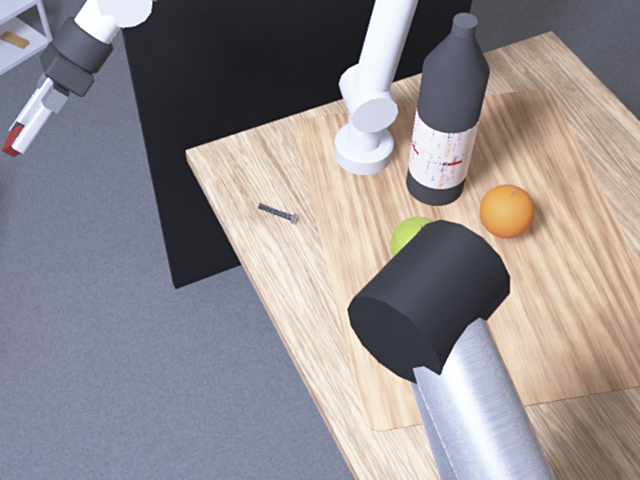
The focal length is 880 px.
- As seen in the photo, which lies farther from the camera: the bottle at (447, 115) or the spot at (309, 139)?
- The spot at (309, 139)
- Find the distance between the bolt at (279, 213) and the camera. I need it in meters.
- 1.29 meters
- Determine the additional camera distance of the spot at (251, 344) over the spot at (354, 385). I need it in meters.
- 0.87 meters
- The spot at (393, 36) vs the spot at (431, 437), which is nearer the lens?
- The spot at (431, 437)
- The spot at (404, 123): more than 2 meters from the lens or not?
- No
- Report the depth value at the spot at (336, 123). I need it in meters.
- 1.42 meters
